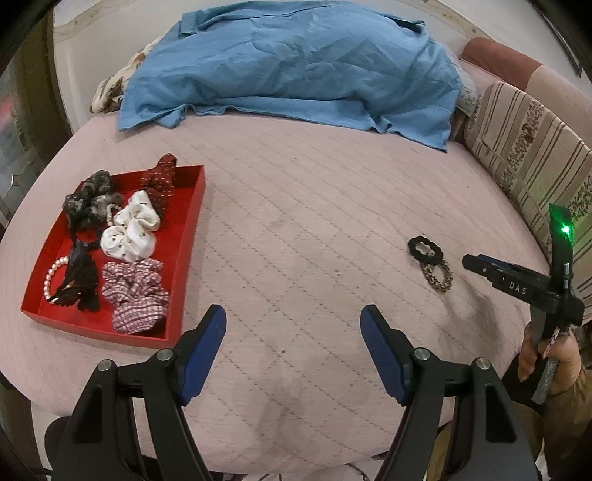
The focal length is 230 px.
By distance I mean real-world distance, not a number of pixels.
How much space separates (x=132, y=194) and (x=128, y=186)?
16 millimetres

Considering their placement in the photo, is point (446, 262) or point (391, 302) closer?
point (391, 302)

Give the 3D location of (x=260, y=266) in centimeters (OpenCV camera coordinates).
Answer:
(-3.6, 1.9, 24.1)

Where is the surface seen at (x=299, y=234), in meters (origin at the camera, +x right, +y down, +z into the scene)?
(0.006, -0.016, 0.275)

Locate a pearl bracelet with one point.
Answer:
(50,275)

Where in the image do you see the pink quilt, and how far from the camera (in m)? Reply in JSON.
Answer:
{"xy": [306, 207], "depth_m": 0.306}

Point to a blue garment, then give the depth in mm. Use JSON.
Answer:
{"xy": [296, 62], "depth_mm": 416}

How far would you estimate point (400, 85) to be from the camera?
45.5 centimetres

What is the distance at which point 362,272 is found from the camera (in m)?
0.25

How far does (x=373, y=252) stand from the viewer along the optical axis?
27.3 cm

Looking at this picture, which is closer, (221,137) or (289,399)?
(289,399)

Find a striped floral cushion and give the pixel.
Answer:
(529, 158)

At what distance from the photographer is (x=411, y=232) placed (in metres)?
0.30

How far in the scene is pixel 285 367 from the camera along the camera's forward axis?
179mm

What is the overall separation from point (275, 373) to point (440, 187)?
1.507 ft

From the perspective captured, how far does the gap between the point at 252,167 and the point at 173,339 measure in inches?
11.08

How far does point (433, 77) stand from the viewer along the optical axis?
0.43 meters

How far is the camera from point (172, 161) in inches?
9.70

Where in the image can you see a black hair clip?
(79, 278)

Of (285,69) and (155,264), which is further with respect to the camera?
(285,69)

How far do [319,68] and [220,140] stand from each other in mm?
310

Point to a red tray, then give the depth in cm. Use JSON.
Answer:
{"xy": [186, 236], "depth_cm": 21.9}

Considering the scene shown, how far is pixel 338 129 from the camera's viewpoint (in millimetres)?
479
